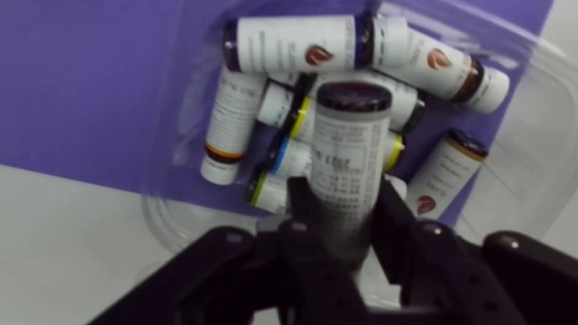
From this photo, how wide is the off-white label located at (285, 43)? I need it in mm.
23 millimeters
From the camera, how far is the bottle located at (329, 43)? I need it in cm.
19.2 centimeters
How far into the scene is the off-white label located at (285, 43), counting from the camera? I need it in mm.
194 millimeters
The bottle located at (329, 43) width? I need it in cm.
2.4 centimeters
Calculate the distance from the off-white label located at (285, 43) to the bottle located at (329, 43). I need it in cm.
1.9 centimeters
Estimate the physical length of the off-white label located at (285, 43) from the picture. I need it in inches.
2.0 inches
